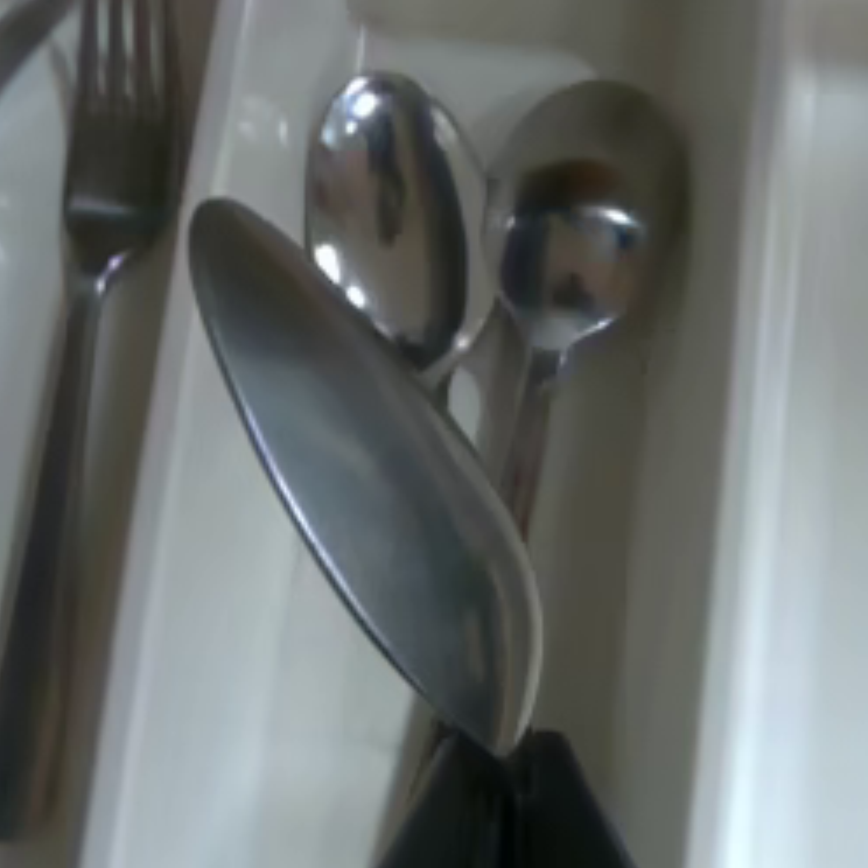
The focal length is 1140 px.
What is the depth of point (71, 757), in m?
0.239
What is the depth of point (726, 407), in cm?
20.4
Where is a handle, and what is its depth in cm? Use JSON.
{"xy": [29, 687], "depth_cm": 24.1}
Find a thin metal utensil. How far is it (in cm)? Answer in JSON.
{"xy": [120, 162], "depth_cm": 25.7}
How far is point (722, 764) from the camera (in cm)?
19.3
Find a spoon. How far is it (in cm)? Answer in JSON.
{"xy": [589, 225], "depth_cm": 24.3}
